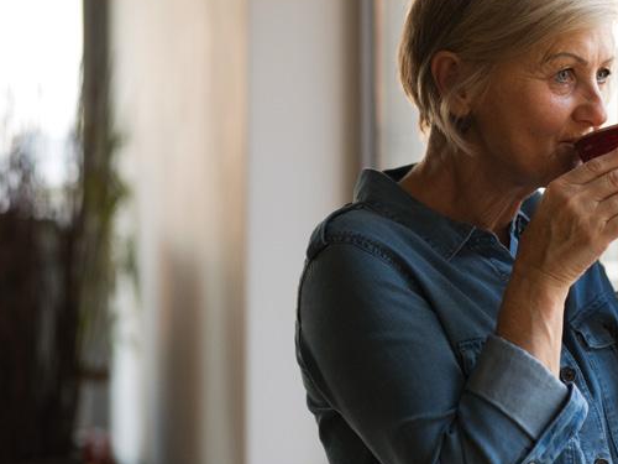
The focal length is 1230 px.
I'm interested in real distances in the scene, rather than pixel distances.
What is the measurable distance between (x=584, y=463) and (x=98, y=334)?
157 inches

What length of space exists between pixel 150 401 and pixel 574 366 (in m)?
3.87

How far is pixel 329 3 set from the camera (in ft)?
9.73

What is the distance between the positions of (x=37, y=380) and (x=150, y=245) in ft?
4.40

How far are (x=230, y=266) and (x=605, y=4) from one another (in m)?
2.22

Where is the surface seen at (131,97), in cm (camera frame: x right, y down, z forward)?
(-74, -56, 521)

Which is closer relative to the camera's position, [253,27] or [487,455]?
[487,455]

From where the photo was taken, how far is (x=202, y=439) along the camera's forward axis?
3684 mm

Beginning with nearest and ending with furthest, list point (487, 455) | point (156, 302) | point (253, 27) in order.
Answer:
1. point (487, 455)
2. point (253, 27)
3. point (156, 302)

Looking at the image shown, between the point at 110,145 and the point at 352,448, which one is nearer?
the point at 352,448

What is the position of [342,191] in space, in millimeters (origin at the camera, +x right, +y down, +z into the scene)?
(82, -98, 2975)

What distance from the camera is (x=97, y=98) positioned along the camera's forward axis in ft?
13.2

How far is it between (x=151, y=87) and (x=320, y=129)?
75.3 inches

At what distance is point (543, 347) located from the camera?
3.35 feet

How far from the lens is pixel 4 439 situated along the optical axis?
3.54 meters

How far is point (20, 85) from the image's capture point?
542 cm

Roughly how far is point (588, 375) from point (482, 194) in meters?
0.20

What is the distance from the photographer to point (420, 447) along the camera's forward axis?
997 mm

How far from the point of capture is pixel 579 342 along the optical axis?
3.88 ft

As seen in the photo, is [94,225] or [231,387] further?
[94,225]

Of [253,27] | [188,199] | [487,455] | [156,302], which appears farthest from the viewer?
[156,302]

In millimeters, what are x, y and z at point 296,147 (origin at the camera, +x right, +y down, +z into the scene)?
(-31, -201, 2960)

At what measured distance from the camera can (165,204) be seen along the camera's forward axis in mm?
4504
